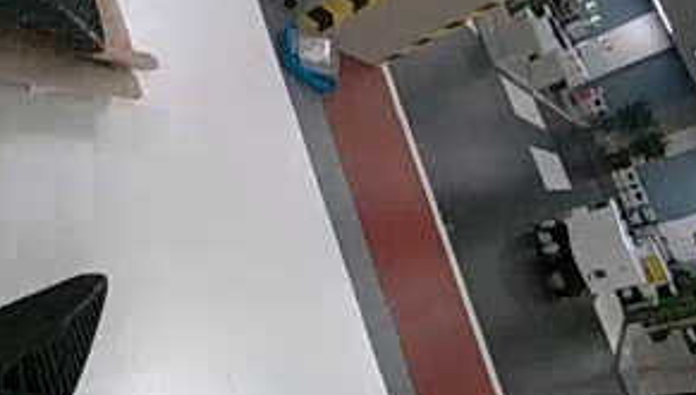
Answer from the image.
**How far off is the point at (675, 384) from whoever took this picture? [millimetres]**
6719

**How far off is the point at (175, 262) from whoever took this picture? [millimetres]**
308

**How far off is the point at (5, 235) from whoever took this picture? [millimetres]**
230

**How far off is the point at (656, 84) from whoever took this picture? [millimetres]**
13306

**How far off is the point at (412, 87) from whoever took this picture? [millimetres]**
3487

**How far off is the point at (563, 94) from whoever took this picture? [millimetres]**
12011

